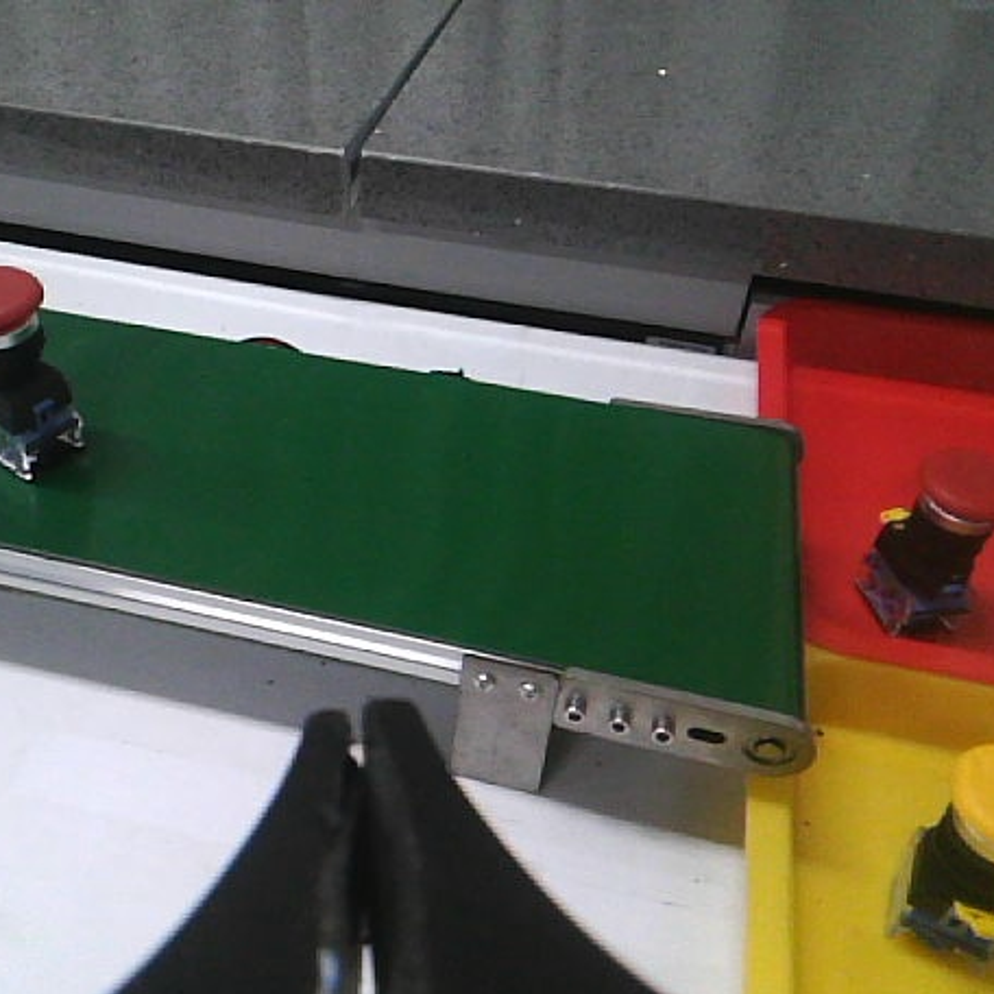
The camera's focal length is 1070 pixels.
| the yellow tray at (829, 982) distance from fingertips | 30cm |
